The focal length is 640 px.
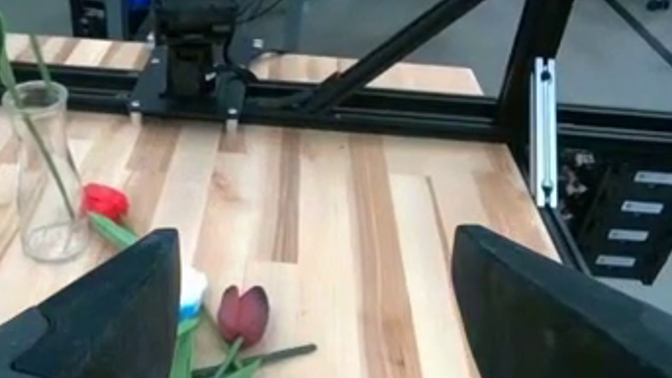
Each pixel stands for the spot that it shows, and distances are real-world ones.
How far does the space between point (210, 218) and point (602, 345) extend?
20.34 inches

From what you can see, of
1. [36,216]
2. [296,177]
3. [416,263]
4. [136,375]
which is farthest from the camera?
[296,177]

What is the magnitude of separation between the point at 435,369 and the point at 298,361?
3.86 inches

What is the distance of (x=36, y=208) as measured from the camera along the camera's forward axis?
1.570ft

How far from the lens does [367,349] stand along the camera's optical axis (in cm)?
47.6

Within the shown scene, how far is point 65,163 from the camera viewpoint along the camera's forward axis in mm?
474

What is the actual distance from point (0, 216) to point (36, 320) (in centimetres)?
53.6

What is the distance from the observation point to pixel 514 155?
2.341 feet

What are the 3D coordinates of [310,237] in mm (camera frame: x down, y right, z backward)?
(43, -24, -566)

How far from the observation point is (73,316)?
70 mm

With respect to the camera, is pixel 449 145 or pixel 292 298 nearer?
pixel 292 298

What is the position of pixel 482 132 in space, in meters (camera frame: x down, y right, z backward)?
(-0.064, 0.160, -0.722)

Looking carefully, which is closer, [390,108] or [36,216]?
[36,216]

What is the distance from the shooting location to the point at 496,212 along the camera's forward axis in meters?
0.629

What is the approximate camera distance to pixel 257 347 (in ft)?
1.521

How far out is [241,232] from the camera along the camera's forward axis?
560 mm

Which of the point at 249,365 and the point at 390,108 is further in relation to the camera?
the point at 390,108

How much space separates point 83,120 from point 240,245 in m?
0.261

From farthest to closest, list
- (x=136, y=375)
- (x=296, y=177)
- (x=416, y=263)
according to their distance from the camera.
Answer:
(x=296, y=177) > (x=416, y=263) > (x=136, y=375)

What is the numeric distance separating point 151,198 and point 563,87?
2.390 metres

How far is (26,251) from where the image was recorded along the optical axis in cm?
49.8

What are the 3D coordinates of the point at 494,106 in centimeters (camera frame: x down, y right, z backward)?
(-9.4, 17.6, -73.3)

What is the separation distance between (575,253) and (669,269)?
1493 millimetres
